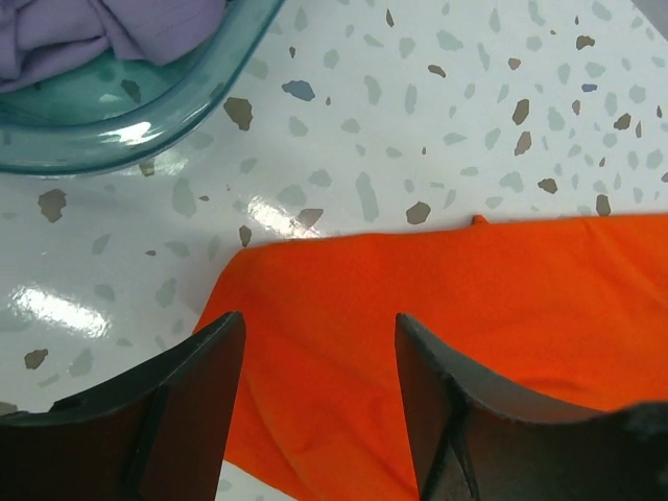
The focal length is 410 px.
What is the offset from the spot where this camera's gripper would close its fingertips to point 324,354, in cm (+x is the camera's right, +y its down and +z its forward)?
(-0.2, 4.0, 11.2)

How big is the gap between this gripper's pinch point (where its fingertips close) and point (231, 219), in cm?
11.3

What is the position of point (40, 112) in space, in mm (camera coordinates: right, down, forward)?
(-149, -70, 199)

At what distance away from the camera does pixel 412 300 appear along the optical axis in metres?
0.28

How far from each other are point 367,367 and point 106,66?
230 mm

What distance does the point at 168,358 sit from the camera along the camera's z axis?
9.8 centimetres

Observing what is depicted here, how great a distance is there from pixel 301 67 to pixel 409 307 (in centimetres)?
16.6

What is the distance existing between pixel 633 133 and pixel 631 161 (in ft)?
0.08

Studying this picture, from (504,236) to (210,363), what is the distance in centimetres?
24.6

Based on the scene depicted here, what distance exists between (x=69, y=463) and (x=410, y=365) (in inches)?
3.41

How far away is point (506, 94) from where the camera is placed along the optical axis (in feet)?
0.95

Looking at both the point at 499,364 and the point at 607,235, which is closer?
the point at 499,364

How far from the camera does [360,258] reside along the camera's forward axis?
0.26m

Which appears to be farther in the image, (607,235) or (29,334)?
(607,235)

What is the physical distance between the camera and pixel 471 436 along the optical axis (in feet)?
0.22

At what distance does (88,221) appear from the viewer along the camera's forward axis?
0.695 ft

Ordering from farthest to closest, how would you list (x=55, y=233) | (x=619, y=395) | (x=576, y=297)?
(x=619, y=395)
(x=576, y=297)
(x=55, y=233)

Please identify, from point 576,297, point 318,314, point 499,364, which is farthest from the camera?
point 576,297

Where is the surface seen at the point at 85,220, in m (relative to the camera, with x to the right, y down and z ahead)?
(-0.134, -0.017, 0.211)

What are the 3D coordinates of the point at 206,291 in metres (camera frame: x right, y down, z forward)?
(-0.078, 0.022, 0.235)

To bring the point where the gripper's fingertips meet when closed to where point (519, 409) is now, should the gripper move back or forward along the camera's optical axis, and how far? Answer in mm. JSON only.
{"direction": "back", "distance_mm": 82}

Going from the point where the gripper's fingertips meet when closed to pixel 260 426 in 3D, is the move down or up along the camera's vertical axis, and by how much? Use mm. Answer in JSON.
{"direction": "down", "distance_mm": 83}

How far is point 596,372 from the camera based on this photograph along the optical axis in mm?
343

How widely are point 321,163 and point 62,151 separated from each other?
13.8 cm

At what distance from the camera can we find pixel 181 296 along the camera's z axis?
0.23 m

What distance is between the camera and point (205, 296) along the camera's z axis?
0.24m

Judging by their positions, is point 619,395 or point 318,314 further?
point 619,395
